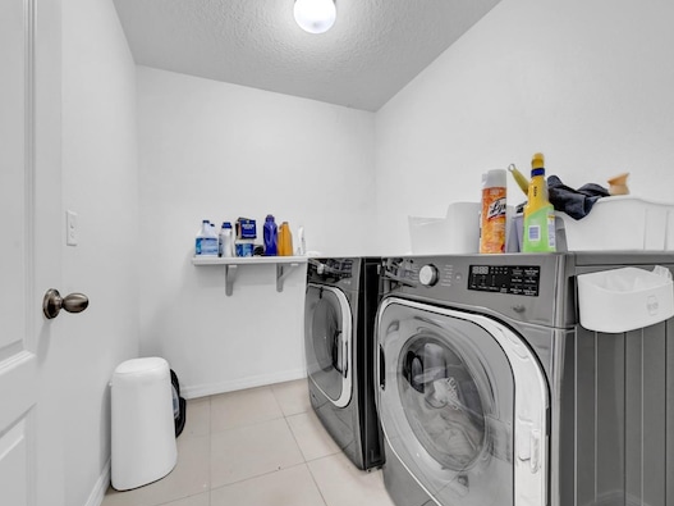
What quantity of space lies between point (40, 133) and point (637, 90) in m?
1.93

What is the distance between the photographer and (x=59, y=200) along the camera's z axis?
2.31 feet

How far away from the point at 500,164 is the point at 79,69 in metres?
2.06

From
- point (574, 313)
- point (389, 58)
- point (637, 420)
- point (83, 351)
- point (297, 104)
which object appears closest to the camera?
point (574, 313)

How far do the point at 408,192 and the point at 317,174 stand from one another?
2.64 feet

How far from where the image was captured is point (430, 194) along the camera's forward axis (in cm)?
223

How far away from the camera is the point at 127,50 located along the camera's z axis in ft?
6.13

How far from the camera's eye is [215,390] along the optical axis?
2.25m

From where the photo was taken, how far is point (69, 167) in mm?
1070

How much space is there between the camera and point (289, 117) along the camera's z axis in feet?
8.31

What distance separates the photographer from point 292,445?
1.66 meters

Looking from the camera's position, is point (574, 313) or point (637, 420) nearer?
point (574, 313)

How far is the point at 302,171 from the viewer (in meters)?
2.58

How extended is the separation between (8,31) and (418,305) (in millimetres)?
1192

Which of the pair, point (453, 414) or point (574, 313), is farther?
point (453, 414)

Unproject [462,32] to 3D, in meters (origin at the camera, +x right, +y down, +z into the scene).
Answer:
(0.79, -1.40, 1.92)

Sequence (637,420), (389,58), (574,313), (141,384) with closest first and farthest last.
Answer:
(574,313)
(637,420)
(141,384)
(389,58)

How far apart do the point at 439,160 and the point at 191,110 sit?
6.15 feet

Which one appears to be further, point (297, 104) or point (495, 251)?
point (297, 104)

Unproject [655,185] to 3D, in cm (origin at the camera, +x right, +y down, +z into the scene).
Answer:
(119, -25, 117)

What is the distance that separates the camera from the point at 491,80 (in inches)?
70.2

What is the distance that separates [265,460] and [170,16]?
2.51m

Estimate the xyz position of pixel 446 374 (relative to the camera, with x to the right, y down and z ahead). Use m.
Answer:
(0.36, 0.40, 1.00)
